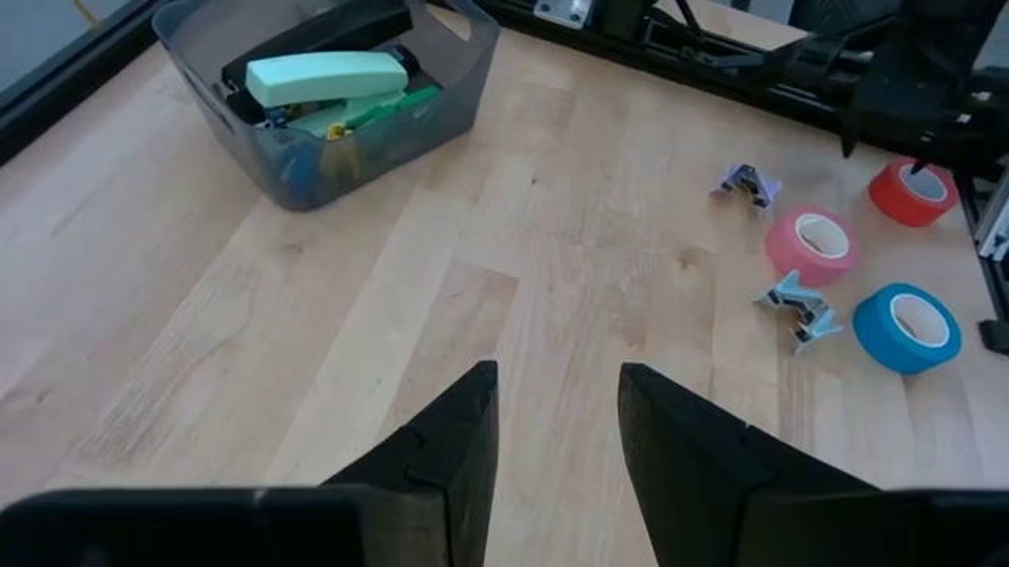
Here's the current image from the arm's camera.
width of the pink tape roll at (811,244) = 6.0 cm
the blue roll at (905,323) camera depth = 35.7 cm
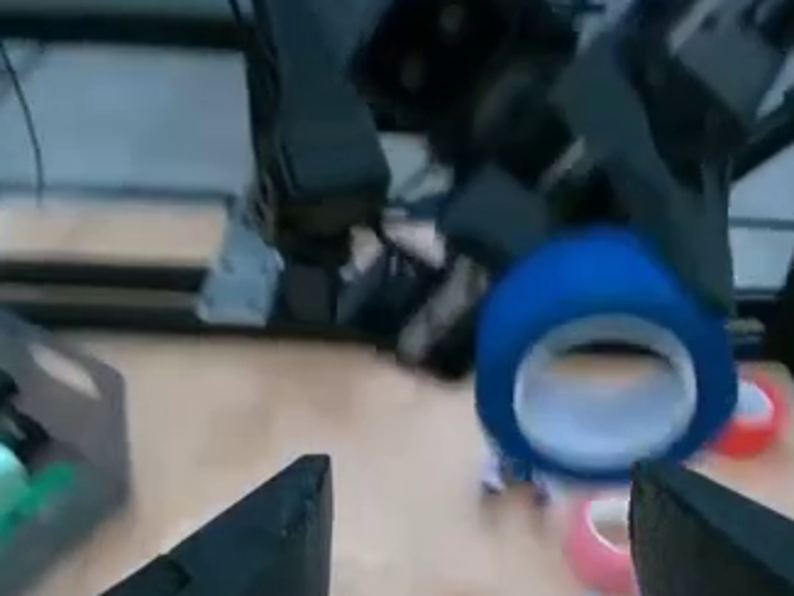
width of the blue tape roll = 6.1 cm
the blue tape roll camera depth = 16.9 cm
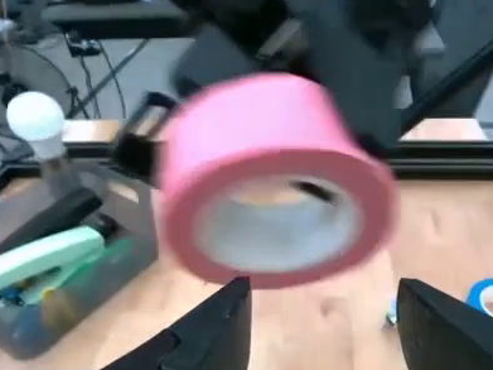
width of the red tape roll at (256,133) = 5.1 cm
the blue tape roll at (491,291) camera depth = 38.2 cm
